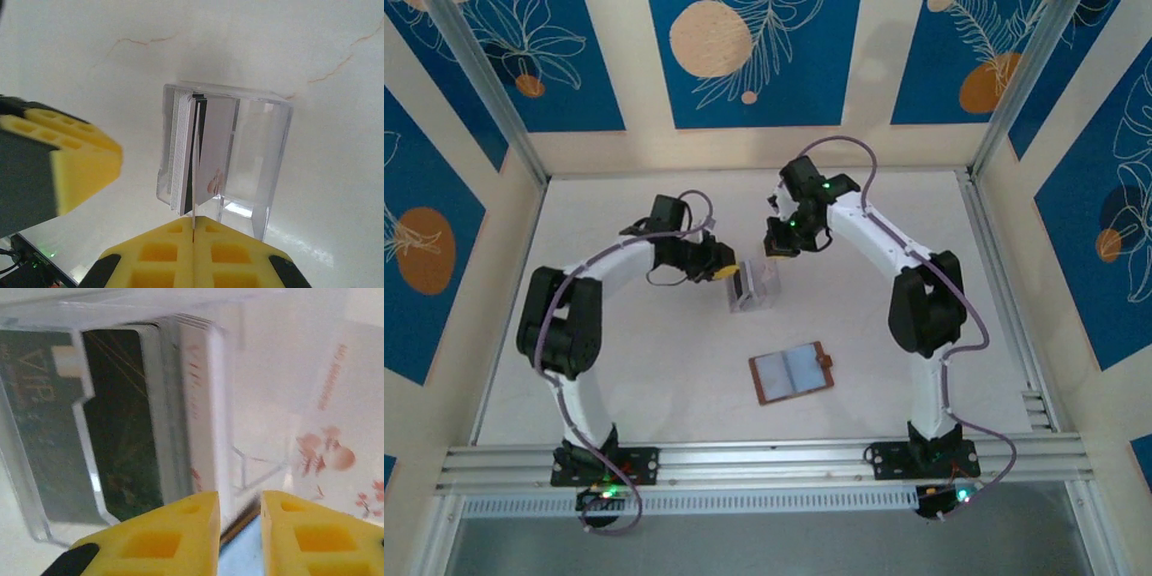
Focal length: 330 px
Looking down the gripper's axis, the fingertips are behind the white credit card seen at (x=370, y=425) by 3.6 cm.
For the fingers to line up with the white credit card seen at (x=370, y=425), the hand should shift 4.9 cm to the right.
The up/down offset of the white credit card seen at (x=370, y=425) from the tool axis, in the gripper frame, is 0.3 cm up.
